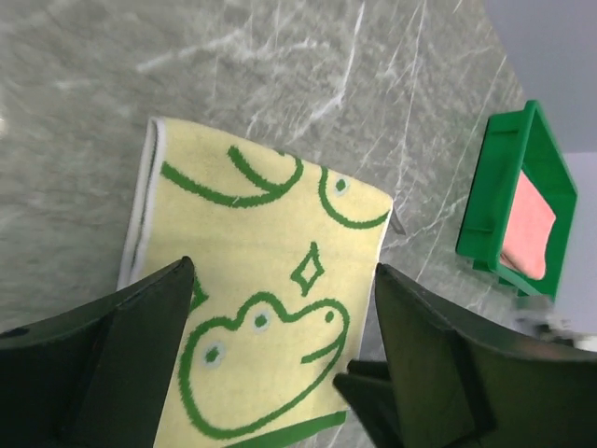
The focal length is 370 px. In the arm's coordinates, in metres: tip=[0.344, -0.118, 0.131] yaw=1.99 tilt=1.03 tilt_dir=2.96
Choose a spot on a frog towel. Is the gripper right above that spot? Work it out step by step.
Frog towel: at (281, 233)
Going straight down, the gripper lands at: (163, 239)
Gap right in the image ~ 0.094 m
Gap up in the image ~ -0.001 m
Image right, in the arm's axes = (cos(yaw), sin(yaw)) = (cos(1.99), sin(1.99)) = (-0.407, 0.913)
Image up, in the arm's axes = (-sin(yaw), cos(yaw)) = (-0.913, -0.407)
Move = gap right * image right + gap up * image up = 0.094 * (-0.407, 0.913) + (-0.001) * (-0.913, -0.407) = (-0.037, 0.086) m
Target = tip + move = (0.344, -0.118) + (-0.037, 0.086) = (0.307, -0.032) m
Length of the move = sqrt((-0.037)**2 + 0.086**2) = 0.094 m
Lined up (within 0.02 m)? 0.094 >= 0.02, so no
